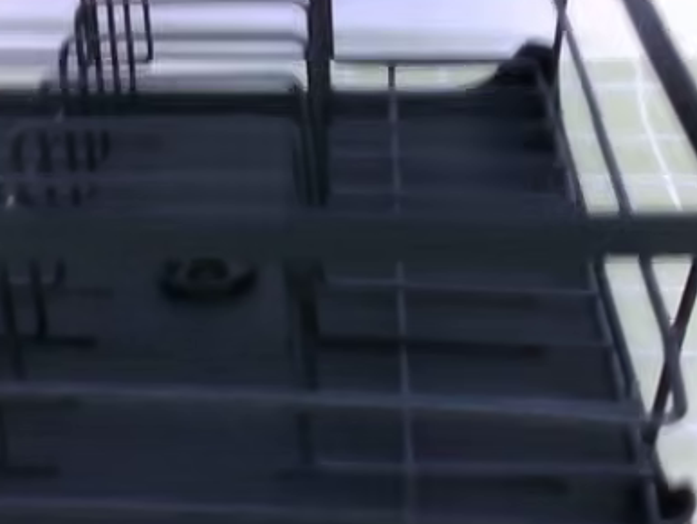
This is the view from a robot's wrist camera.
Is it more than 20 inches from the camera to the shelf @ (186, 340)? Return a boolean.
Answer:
False
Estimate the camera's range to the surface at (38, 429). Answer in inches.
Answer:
Around 13 inches.
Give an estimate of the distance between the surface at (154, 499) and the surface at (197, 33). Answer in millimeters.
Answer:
Straight line: 298 millimeters.
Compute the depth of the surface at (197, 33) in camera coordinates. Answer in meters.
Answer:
Maybe 0.55 meters.
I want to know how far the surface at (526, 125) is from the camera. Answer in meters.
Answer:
I'd say 0.48 meters.
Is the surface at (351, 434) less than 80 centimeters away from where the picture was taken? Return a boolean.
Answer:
True
